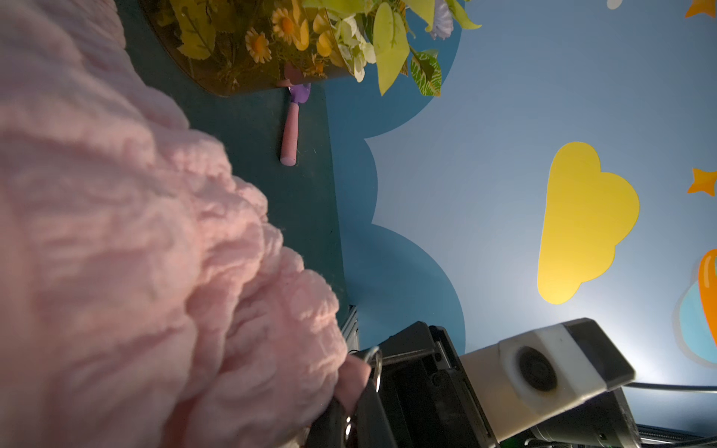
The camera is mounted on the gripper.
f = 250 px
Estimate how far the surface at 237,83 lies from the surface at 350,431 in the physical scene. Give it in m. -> 0.311
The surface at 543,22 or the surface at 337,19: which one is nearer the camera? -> surface at 337,19
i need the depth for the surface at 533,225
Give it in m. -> 0.572
